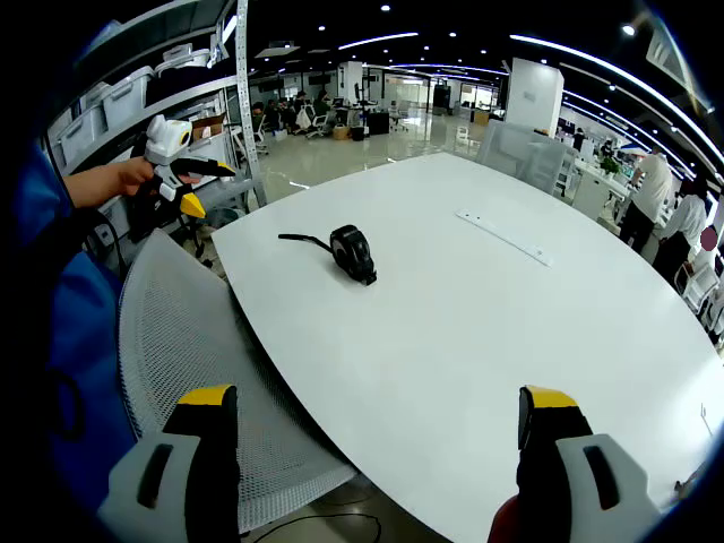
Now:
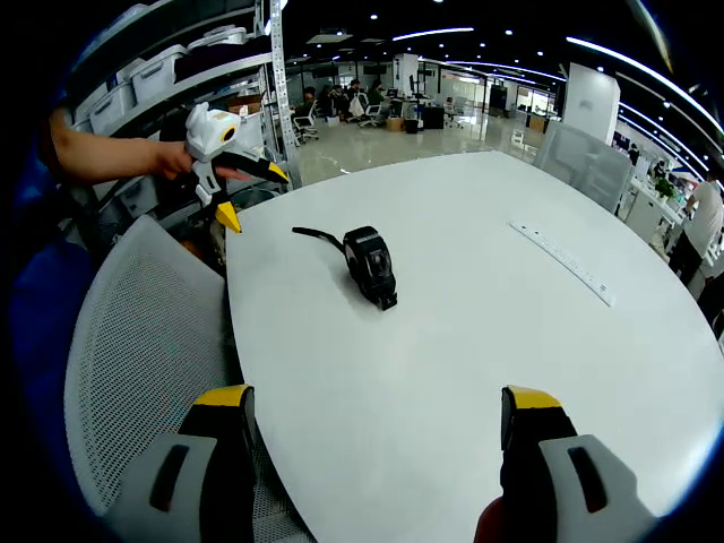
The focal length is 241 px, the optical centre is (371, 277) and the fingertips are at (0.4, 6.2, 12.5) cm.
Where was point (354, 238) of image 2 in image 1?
[341, 233]
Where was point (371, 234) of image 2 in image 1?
[353, 230]
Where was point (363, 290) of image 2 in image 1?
[350, 272]
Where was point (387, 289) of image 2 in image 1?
[368, 269]
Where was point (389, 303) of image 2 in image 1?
[371, 279]
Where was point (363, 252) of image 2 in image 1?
[350, 243]
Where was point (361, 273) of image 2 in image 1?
[348, 260]
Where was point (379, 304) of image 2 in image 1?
[363, 281]
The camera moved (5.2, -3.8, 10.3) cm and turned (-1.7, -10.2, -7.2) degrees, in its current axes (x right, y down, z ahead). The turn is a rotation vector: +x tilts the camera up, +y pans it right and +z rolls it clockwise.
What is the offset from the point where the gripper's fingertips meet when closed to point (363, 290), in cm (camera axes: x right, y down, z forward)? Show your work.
Same point in image 1: (350, 272)
Lens distortion: small
With the camera's turn undone = (350, 272) rotated by (1.7, 10.2, 7.2) degrees = (394, 265)
Parallax in x = 394 - 363 = 31 px
Pixels from centre = 394 - 371 = 23 px
Depth = (focal length · move right - pixels from centre · move ahead) / parallax = (241 · 5.2 - 23 · 10.3) / 31 = (1253.2 - 236.9) / 31 = 1016.3 / 31 = 32.8 cm
Right of the camera = (x - centre x) · depth / focal length = (363 - 371) · 32.8 / 241 = -1.1 cm
Down from the camera = (y - centre y) · depth / focal length = (290 - 277) · 32.8 / 241 = 1.8 cm
Offset = (right, down, depth) - fingertips = (-1.1, 1.8, 32.8) - (0.4, 6.2, 12.5) = (-1.5, -4.4, 20.3) cm
Between the fingers? no
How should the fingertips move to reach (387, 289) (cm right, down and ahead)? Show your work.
Same point in image 1: (368, 269)
Lens distortion: small
With the camera's turn undone = (368, 269) rotated by (1.7, 10.2, 7.2) degrees = (413, 264)
Parallax in x = 413 - 387 = 26 px
Pixels from centre = 413 - 371 = 42 px
Depth = (focal length · move right - pixels from centre · move ahead) / parallax = (241 · 5.2 - 42 · 10.3) / 26 = (1253.2 - 432.6) / 26 = 820.6 / 26 = 31.6 cm
Right of the camera = (x - centre x) · depth / focal length = (387 - 371) · 31.6 / 241 = 2.1 cm
Down from the camera = (y - centre y) · depth / focal length = (289 - 277) · 31.6 / 241 = 1.6 cm
Offset = (right, down, depth) - fingertips = (2.1, 1.6, 31.6) - (0.4, 6.2, 12.5) = (1.7, -4.6, 19.1) cm
Between the fingers? no
